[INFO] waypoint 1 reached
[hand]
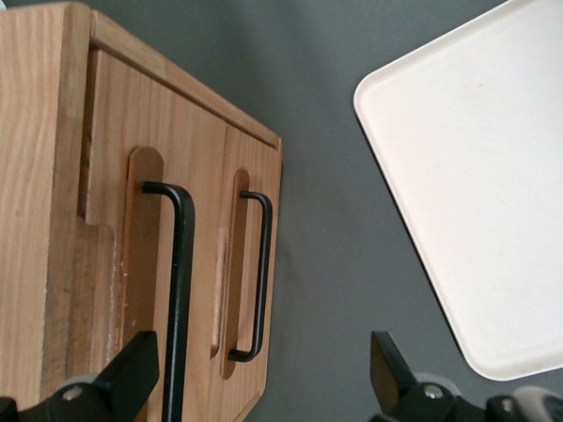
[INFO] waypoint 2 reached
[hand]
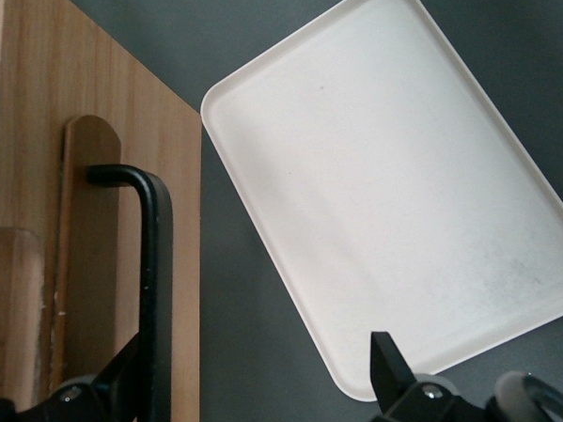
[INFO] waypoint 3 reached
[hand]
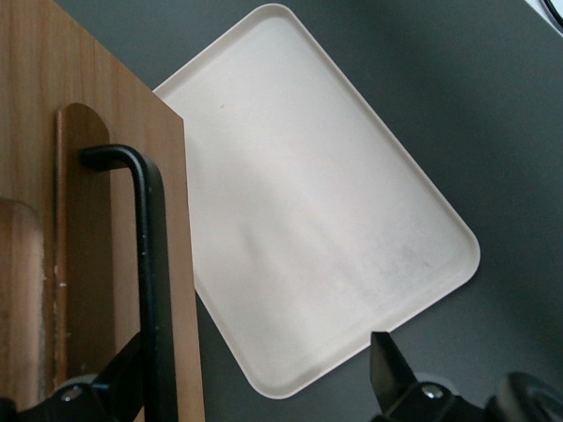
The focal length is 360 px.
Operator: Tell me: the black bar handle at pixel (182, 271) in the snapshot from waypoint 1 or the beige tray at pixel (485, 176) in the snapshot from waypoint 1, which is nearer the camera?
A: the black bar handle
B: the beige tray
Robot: A
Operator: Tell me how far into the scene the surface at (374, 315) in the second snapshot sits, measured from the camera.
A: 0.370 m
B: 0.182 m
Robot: A
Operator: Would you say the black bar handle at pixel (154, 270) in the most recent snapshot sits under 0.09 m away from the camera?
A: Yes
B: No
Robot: B
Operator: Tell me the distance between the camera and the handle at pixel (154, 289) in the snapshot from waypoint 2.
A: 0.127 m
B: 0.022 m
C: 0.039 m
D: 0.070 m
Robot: A
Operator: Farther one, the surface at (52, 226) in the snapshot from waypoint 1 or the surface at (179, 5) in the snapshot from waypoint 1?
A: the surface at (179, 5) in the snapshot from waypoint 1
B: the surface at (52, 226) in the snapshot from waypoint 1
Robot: A
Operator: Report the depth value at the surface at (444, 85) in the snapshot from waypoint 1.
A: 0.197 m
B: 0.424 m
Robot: B
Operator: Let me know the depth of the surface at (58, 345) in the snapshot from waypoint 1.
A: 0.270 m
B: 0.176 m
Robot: B
